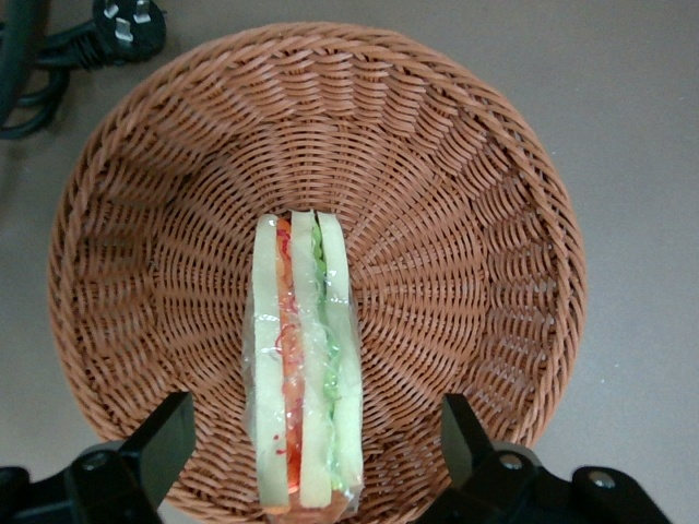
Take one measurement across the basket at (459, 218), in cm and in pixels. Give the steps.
Actual size ≈ 28.8 cm
Edge pixels: (49, 273), (584, 273)
Size in the image = 584 - 49 = 535 px
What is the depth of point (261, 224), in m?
0.239
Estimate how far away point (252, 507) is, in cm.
25.7
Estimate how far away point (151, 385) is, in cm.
26.6
